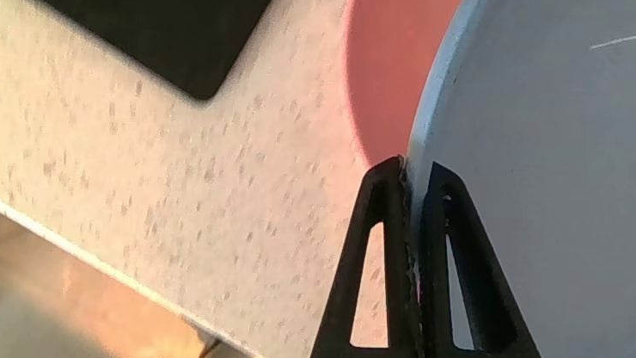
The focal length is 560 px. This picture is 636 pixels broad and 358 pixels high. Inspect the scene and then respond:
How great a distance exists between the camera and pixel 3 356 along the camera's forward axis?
4.362 ft

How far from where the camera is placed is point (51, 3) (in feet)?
0.799

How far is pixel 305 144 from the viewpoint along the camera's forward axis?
256 millimetres

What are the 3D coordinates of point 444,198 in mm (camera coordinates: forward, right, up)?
(118, 28, -4)

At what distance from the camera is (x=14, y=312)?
1294 mm

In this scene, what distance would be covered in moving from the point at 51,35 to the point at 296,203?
130mm

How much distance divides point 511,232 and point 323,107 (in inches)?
4.52

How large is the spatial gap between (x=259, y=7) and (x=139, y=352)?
121.4cm

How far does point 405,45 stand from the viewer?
230mm

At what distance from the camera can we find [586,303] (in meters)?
0.178

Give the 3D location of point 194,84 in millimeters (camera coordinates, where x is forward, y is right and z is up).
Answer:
(249, -53, 41)

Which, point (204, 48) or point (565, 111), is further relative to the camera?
point (204, 48)

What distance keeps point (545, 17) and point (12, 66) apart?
0.225 m

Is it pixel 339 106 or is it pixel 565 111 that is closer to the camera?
pixel 565 111

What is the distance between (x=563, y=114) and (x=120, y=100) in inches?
7.42

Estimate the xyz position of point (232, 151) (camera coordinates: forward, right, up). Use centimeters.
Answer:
(26.0, -3.8, 1.2)

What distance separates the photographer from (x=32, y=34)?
0.251 metres

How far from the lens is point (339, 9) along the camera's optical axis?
0.779 ft

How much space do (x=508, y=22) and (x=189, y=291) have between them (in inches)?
8.21

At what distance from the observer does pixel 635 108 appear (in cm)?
16.4

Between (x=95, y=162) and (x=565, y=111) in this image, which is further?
(x=95, y=162)
